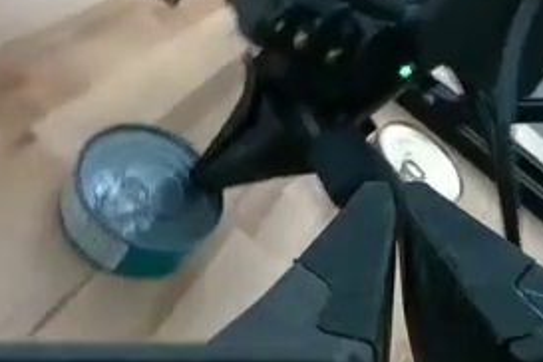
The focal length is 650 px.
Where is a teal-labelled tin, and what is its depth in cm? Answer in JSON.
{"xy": [140, 217], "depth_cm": 33.8}
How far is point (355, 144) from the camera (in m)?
0.299
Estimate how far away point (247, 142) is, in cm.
35.9
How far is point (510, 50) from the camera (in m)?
0.270
